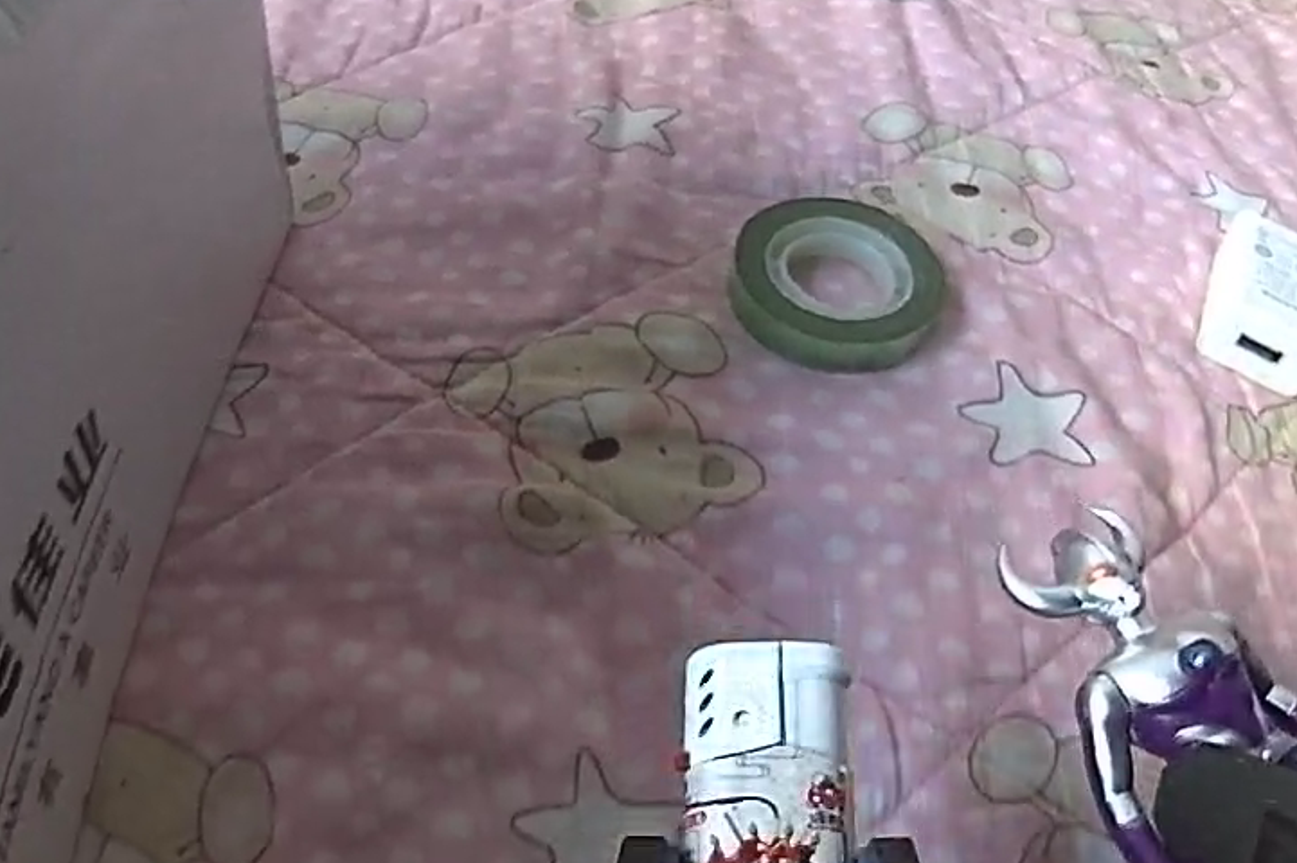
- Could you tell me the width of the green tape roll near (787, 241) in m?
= 0.047
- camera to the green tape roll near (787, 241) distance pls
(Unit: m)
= 0.242
